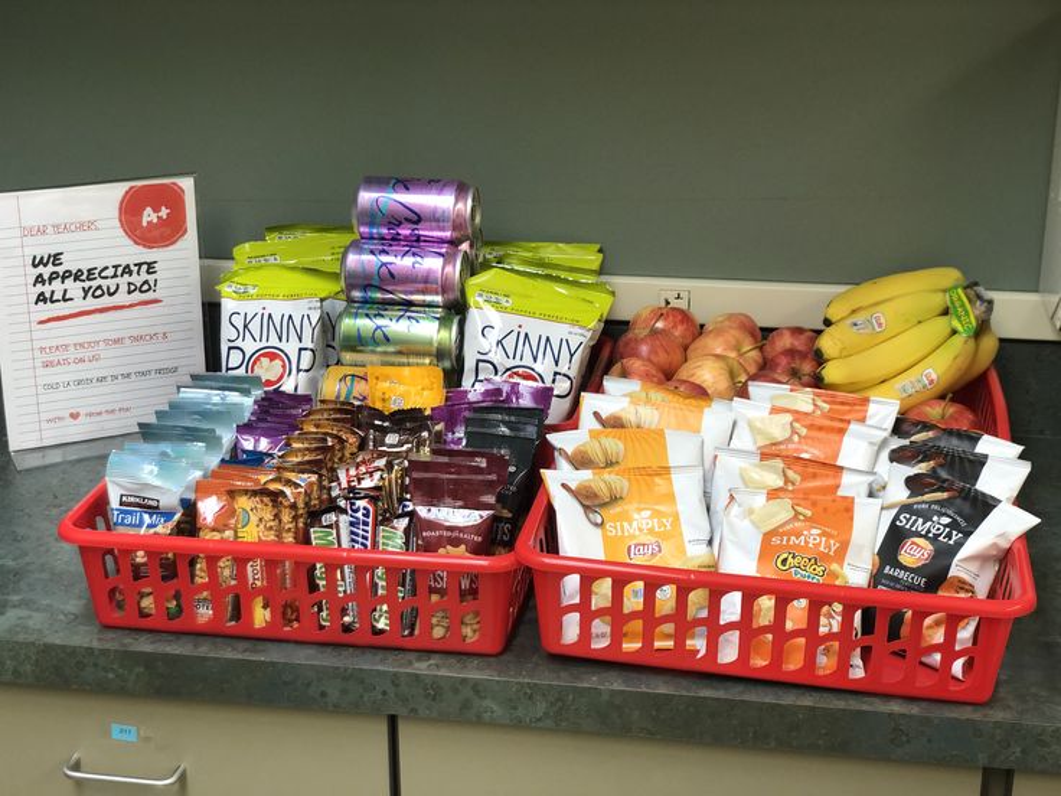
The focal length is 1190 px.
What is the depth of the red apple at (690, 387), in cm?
159.5
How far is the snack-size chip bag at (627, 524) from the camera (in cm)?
128.1
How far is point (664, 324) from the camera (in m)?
1.801
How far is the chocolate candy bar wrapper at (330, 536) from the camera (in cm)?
130.1
